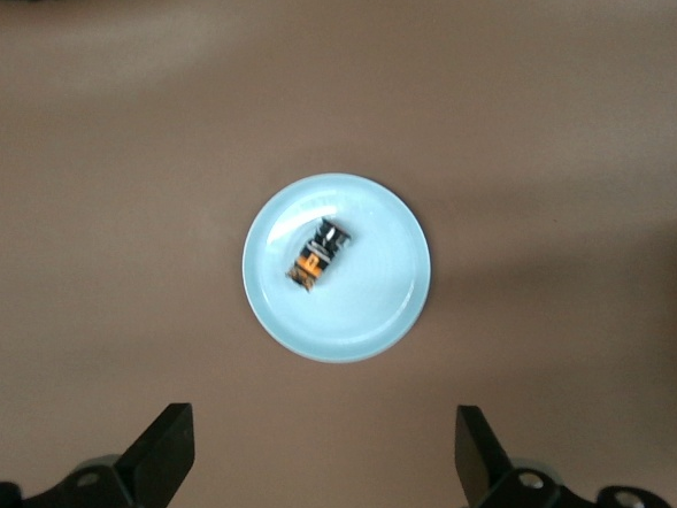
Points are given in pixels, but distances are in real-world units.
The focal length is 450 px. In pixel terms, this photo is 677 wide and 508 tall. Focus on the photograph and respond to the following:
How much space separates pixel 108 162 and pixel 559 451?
56.1 cm

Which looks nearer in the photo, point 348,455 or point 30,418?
point 348,455

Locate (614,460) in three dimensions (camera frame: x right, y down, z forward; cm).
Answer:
(28.9, 21.6, 44.9)

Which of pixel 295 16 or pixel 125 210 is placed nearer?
pixel 295 16

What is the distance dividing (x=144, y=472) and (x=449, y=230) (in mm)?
374

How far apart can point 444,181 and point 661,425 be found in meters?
0.338

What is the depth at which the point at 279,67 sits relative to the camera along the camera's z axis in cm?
44.6

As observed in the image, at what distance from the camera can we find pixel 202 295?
0.476m

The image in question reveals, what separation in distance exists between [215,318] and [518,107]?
1.229 ft

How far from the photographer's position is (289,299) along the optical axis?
46.1 cm

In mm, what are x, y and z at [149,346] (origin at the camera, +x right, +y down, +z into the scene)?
(-205, 101, 488)

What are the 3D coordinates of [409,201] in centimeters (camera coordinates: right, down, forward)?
(7.2, -5.2, 44.5)

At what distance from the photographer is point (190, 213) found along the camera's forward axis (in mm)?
469

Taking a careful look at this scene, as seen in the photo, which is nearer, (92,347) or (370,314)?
(370,314)

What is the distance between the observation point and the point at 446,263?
44.7cm

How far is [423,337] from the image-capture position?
1.499 feet

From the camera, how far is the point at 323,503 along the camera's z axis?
1.594ft

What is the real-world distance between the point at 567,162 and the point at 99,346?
52.6cm

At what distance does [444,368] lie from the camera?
0.458 m

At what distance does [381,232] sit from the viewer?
44.4 centimetres

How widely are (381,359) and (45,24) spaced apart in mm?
487
